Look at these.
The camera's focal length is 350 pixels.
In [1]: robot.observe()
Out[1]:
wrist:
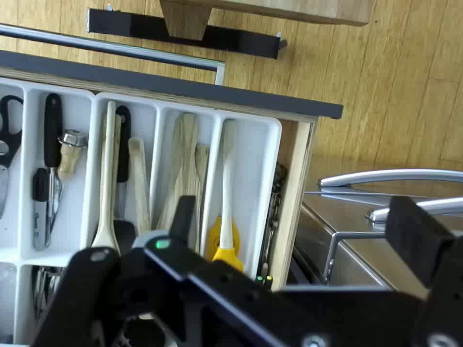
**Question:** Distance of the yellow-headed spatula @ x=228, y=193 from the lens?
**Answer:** 22.0in.

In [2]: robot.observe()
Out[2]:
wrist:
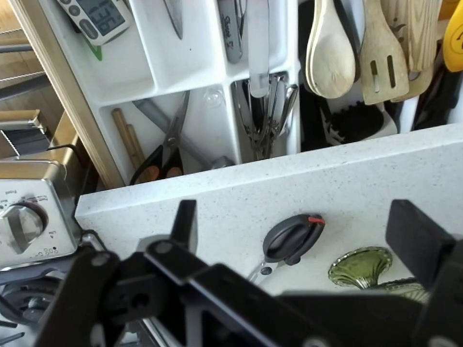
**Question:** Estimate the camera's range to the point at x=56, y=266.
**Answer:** 17.7in.

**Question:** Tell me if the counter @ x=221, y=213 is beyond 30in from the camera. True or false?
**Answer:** False.

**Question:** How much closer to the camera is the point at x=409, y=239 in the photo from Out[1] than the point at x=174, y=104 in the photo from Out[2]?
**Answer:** 14.2in.

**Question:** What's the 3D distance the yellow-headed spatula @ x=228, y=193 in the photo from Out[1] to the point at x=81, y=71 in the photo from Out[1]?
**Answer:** 10.7in.

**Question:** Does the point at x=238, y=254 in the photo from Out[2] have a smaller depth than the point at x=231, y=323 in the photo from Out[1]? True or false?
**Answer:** False.

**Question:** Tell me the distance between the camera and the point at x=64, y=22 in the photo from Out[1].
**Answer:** 49.5in.

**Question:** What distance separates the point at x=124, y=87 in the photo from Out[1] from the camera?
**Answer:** 19.3in.

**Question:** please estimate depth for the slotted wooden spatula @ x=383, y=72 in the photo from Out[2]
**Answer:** 19.0in.

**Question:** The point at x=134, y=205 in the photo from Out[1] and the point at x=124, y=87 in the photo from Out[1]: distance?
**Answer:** 7.4in.

